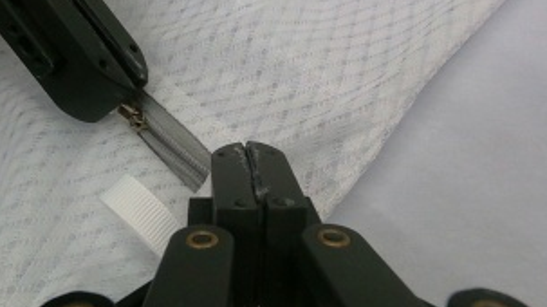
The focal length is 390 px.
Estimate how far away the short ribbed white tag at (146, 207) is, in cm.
9.8
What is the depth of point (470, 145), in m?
0.11
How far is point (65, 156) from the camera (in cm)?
12.8
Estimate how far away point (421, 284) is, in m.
0.10
